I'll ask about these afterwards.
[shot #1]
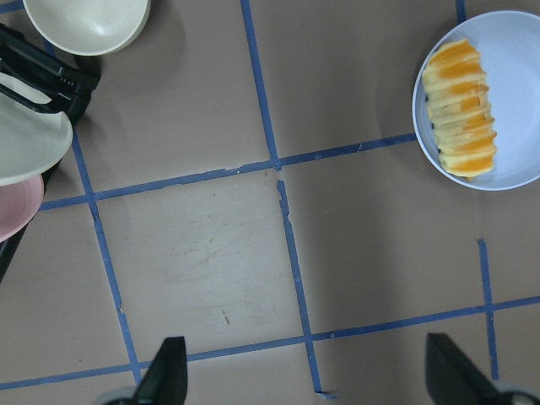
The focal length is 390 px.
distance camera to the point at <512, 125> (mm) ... 473
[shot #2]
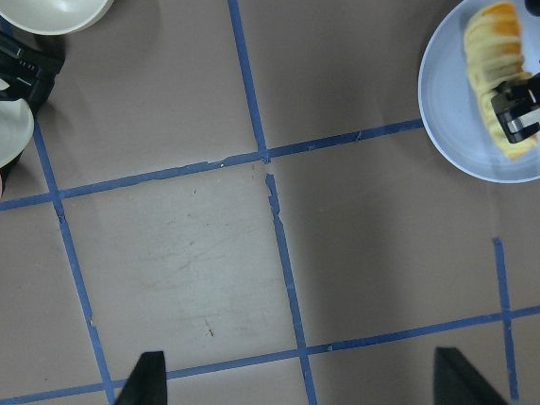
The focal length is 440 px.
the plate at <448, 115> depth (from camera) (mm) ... 470
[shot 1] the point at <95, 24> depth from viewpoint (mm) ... 454
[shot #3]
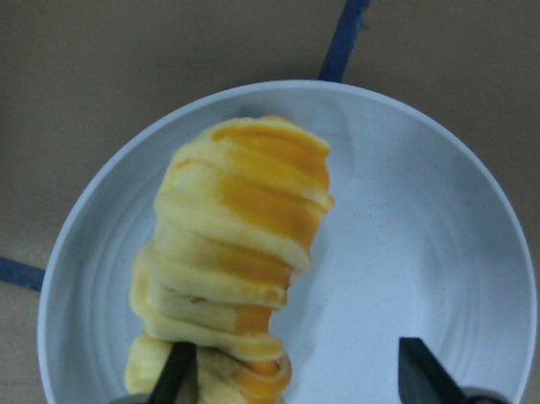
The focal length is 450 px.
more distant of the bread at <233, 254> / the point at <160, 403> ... bread at <233, 254>
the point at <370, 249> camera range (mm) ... 203
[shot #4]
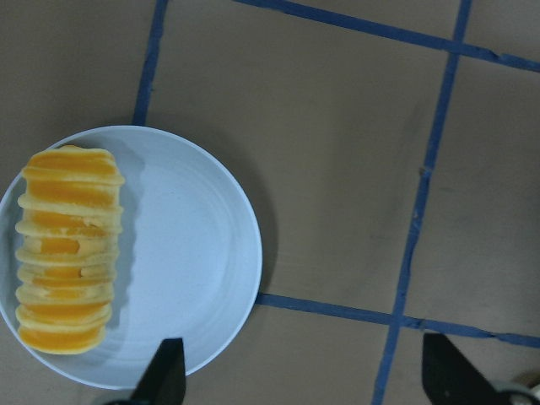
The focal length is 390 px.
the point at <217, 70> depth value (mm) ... 316
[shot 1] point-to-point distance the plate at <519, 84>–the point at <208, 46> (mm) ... 373
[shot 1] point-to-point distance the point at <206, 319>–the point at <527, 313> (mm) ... 426
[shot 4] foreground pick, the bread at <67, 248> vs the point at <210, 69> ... bread at <67, 248>
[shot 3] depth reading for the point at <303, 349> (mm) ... 205
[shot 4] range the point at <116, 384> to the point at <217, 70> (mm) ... 257
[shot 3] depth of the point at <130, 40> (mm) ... 187
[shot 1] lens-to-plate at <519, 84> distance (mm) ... 464
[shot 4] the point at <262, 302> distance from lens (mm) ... 332
